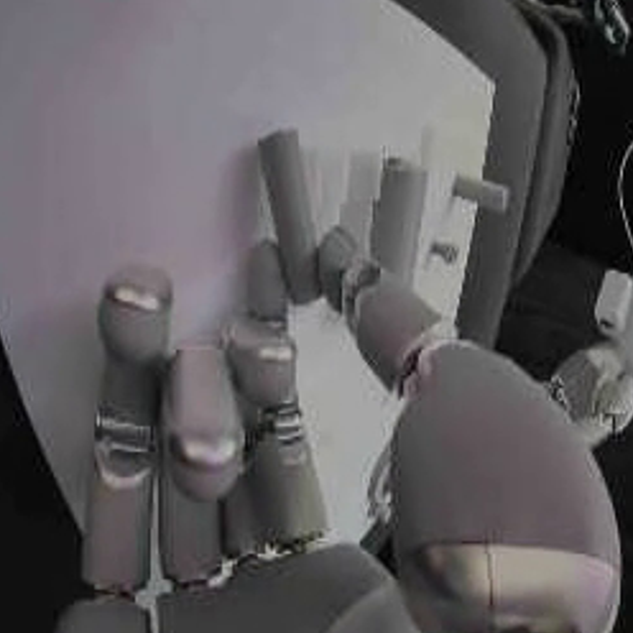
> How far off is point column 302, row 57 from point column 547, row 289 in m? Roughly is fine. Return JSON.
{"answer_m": 2.14}
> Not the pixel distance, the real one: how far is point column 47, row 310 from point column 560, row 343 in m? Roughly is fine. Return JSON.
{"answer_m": 1.89}
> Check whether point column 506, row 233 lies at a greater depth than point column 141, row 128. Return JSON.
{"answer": true}
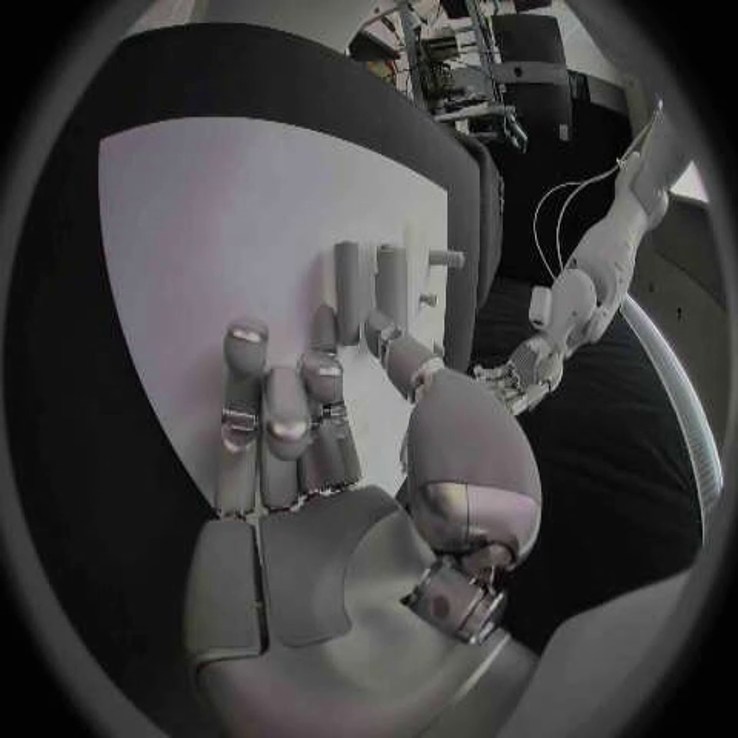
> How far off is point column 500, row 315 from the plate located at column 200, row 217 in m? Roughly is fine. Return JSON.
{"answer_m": 2.09}
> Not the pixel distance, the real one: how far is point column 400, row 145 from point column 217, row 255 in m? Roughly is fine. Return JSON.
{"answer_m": 0.20}
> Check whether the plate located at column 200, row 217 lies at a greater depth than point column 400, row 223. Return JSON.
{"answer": false}
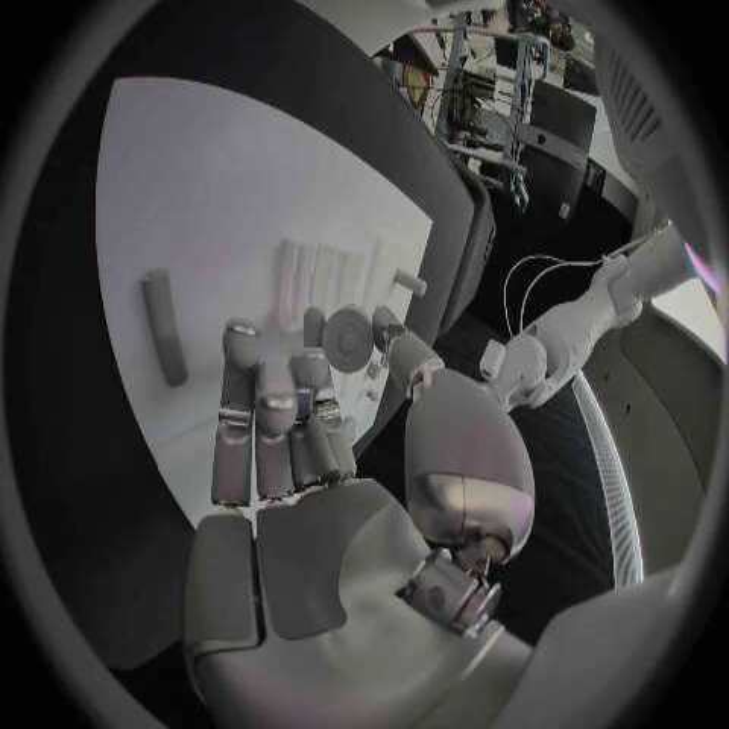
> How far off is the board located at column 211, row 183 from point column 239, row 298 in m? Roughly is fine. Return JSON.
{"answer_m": 0.06}
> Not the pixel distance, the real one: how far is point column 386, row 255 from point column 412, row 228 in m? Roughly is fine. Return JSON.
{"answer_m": 0.07}
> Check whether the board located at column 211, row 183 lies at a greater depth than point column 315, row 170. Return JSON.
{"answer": false}
